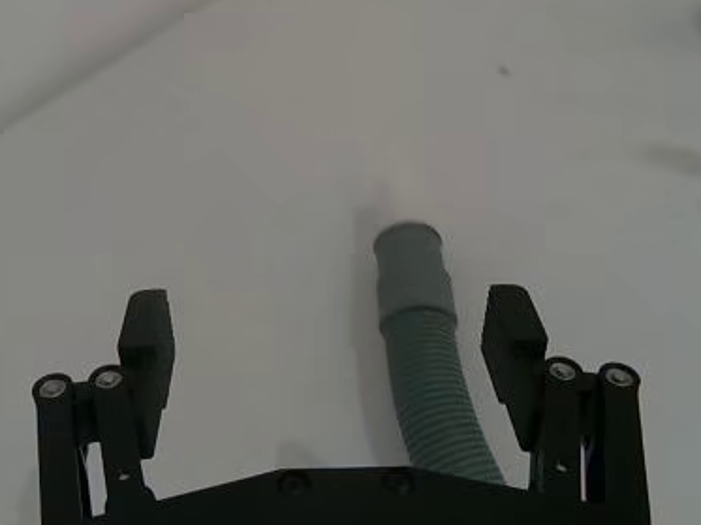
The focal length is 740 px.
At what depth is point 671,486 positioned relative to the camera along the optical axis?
222 mm

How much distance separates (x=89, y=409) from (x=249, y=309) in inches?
4.95

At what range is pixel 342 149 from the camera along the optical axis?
307 millimetres

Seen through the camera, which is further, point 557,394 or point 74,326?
point 74,326

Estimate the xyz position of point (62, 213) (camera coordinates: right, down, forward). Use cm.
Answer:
(-11.7, -2.0, 29.3)

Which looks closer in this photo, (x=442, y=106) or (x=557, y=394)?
(x=557, y=394)

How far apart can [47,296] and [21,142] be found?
90mm

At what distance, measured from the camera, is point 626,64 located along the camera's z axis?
0.334 metres

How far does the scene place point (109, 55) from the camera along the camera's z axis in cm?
37.0

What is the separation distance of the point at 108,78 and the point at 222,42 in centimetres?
5.8

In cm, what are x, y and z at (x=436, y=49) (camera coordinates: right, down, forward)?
(4.0, -10.0, 34.5)

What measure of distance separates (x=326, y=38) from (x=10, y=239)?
172mm

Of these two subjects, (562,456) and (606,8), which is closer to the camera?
(562,456)

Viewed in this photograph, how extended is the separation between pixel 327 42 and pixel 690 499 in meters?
0.243

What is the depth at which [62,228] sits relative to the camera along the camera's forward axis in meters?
0.289

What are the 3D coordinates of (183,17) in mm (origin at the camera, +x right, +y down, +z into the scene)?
(-88, -128, 377)

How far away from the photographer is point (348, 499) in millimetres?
108

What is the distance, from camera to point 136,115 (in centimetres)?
32.7

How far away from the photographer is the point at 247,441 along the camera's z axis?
235 mm

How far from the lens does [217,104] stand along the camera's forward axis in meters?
0.328

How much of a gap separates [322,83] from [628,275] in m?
0.155
